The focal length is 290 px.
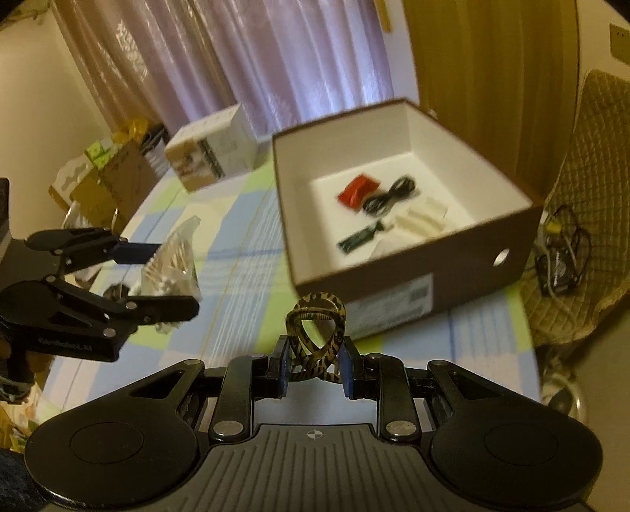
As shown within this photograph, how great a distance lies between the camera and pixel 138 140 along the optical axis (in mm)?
1350

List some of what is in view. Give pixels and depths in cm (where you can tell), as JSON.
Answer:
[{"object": "spotted hair clip", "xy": [315, 335]}, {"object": "open box", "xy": [410, 276], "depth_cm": 24.3}]

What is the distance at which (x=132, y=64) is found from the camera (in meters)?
1.190

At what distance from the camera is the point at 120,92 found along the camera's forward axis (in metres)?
1.367

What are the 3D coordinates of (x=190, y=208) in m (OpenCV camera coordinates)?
(-0.278, -0.145, 0.613)

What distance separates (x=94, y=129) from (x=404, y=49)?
6.684 feet

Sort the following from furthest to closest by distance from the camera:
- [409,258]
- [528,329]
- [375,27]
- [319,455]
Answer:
[375,27] → [528,329] → [409,258] → [319,455]

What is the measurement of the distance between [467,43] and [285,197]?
609 mm

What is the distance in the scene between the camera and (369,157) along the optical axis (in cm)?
51.5

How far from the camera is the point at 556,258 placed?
0.570m

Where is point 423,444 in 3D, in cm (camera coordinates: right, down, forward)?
(2.3, 3.6, 5.1)

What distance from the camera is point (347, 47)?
114.3 cm

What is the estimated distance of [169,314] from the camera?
17.0cm

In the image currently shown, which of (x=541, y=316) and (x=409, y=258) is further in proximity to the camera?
(x=541, y=316)

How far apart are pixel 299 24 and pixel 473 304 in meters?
1.502

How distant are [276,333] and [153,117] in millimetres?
1832

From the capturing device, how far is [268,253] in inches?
17.56

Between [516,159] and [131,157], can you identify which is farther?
[131,157]
